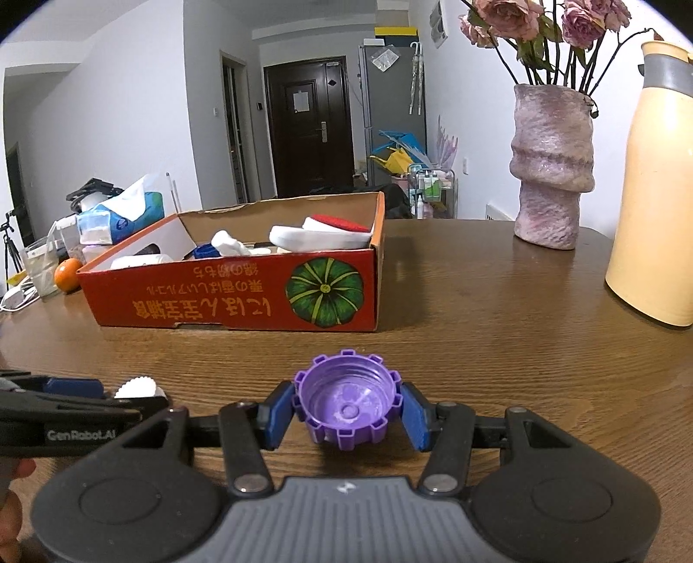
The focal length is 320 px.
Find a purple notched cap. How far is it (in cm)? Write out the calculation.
Pixel: (345, 401)
Opposite edges: (298, 410), (399, 389)
Size in pixels = √((399 − 298)² + (410 − 389)²) = 103 px
Real size ≈ 4.4 cm
Distance = focal length × real size ÷ size in pixels = 320 × 4.4 ÷ 103 = 13.7 cm
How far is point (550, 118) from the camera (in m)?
0.30
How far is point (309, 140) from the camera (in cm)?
409.8
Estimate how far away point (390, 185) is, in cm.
140.5
